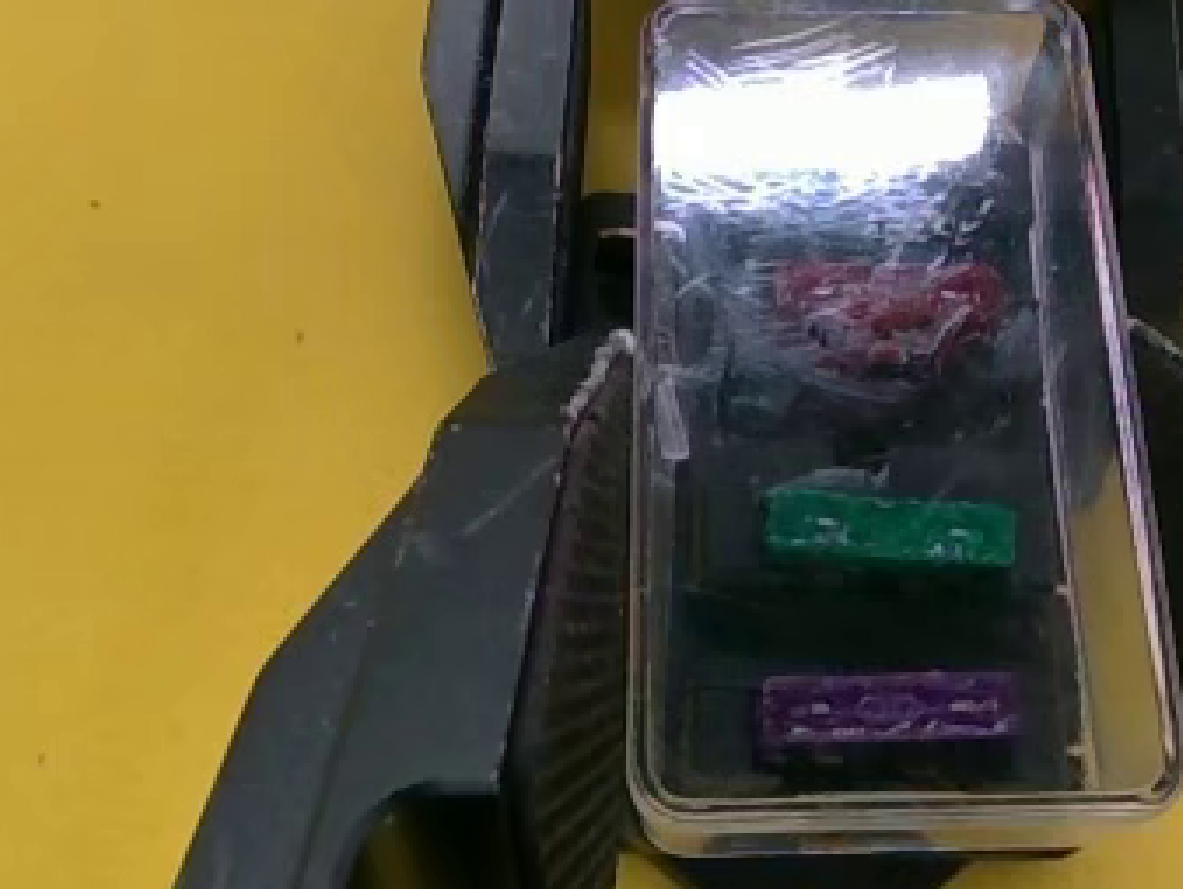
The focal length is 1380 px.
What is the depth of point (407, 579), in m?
0.067
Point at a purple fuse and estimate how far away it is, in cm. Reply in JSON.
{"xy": [936, 705], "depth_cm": 9.9}
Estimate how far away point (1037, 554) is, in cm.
10.6
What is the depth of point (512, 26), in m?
0.135
